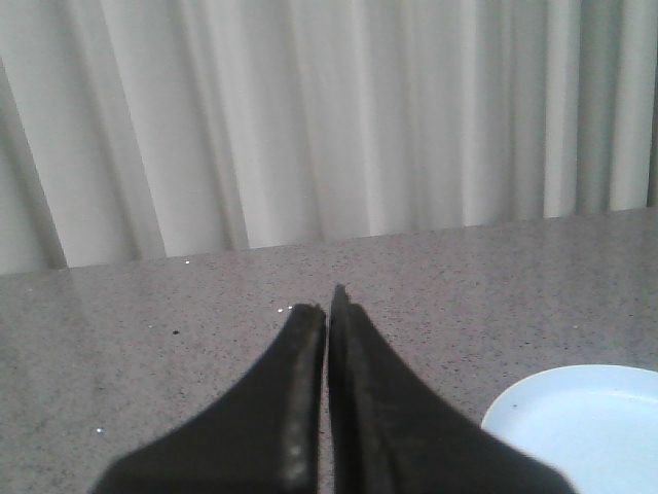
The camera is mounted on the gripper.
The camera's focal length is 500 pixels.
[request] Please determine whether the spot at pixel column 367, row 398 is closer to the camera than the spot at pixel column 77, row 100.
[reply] Yes.
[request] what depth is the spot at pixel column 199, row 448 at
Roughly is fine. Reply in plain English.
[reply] I'd say 6 cm.
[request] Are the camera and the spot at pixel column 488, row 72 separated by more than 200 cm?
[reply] No.
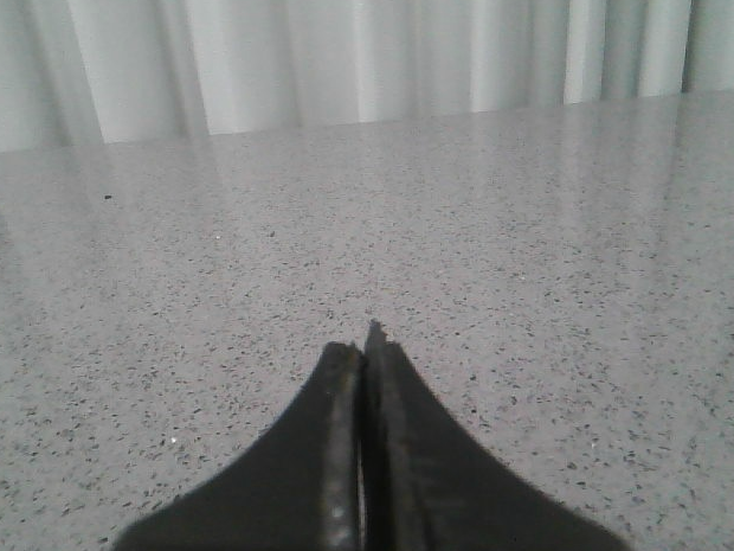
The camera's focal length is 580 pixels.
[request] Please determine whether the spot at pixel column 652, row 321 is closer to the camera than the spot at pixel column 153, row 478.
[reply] No.
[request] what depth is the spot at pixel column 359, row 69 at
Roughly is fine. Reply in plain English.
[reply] I'd say 67 cm.
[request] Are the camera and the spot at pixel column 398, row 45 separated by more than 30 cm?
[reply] Yes.
